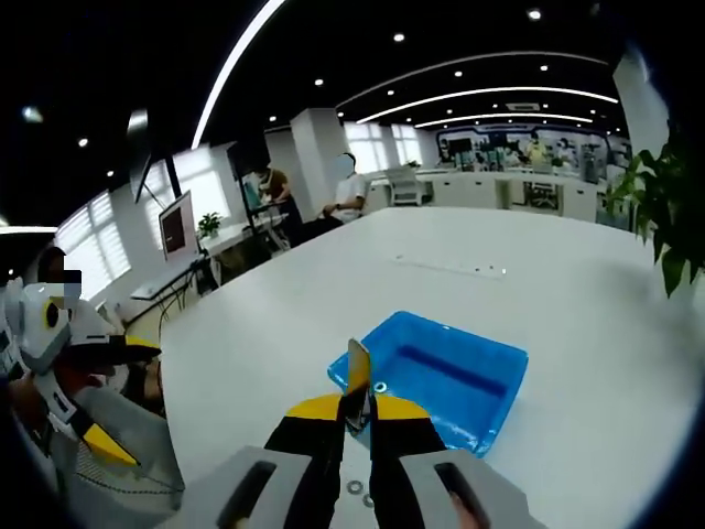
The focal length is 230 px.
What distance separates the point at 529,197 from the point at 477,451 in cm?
440.2

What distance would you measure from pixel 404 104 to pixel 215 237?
399.1 cm

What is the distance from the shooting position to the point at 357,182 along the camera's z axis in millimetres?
2009

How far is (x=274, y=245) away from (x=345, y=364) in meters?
2.18

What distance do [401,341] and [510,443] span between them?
0.18 m

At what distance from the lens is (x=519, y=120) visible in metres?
3.21

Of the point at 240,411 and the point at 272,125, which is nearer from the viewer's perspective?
the point at 240,411

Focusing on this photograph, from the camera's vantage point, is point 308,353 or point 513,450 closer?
point 513,450

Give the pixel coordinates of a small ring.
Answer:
[380, 387]

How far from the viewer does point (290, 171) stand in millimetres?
3902

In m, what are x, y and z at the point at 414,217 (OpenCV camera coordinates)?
(0.230, -0.243, 0.871)

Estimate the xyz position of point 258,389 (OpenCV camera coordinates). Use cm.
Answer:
(-13.3, 14.9, 27.2)

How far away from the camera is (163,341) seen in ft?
1.45

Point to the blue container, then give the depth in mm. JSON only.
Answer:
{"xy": [446, 375], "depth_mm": 232}

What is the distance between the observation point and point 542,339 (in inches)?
8.87

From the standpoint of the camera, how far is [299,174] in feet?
13.17

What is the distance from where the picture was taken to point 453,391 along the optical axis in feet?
0.69

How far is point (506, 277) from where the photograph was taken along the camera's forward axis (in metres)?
0.37

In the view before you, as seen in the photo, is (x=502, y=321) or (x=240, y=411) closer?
(x=240, y=411)
